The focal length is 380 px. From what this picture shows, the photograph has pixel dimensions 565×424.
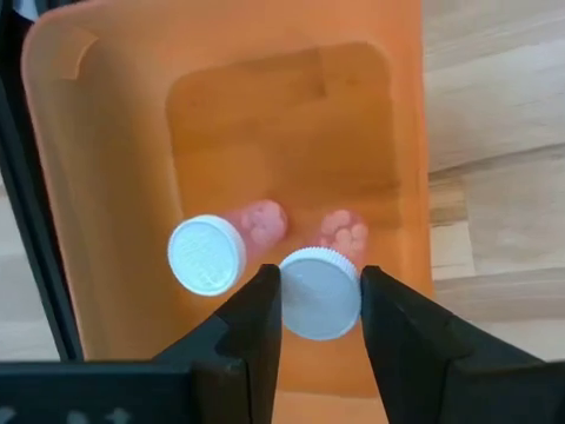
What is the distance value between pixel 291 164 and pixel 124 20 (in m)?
0.085

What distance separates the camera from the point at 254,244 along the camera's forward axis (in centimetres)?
16.8

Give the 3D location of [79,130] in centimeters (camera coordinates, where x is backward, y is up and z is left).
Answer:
(-14.7, 3.2, 7.8)

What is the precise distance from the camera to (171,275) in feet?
0.646

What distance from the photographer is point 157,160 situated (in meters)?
0.188

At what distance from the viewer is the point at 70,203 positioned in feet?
0.469

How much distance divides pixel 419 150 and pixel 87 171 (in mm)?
134

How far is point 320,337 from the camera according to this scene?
0.348ft

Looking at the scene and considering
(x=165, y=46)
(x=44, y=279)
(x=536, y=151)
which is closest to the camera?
(x=536, y=151)

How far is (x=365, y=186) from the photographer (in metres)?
0.167

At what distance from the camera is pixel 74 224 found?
144 mm

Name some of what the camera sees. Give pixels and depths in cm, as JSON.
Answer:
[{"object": "white-capped medicine bottle", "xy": [319, 296], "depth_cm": 10.4}]

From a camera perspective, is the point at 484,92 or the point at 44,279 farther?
the point at 44,279

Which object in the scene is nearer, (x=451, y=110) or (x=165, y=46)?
(x=451, y=110)

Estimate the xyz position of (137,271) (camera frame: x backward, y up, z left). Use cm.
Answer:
(-17.5, -2.7, 6.7)

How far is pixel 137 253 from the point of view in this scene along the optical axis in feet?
0.576

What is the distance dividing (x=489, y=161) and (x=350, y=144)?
56 mm

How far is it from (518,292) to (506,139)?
0.209 ft
